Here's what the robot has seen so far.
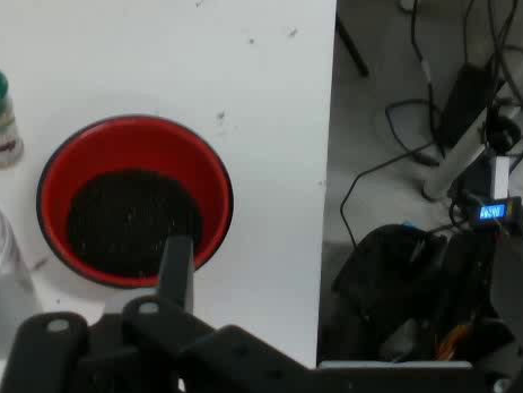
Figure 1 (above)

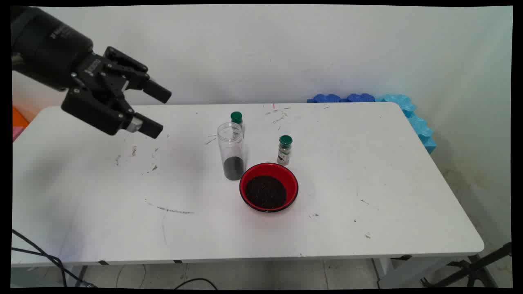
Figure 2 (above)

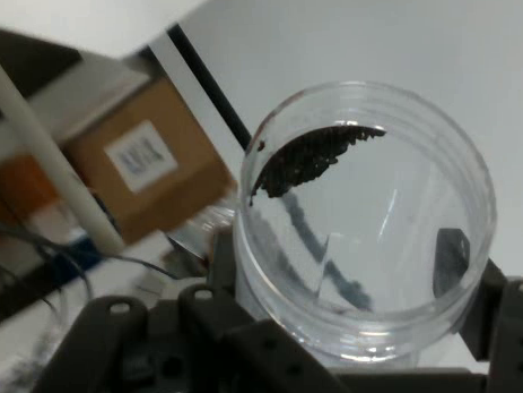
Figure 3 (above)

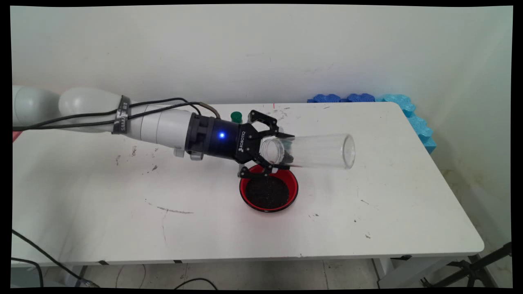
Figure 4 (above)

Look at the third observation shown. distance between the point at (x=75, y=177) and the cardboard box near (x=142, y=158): 6.9 inches
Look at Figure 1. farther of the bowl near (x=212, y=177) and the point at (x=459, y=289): the point at (x=459, y=289)
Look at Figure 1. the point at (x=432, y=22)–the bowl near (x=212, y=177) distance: 40.7 inches
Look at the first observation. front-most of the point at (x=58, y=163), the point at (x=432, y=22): the point at (x=58, y=163)
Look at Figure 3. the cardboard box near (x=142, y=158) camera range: 46.4 inches
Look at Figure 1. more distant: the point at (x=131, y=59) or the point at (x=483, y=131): the point at (x=483, y=131)
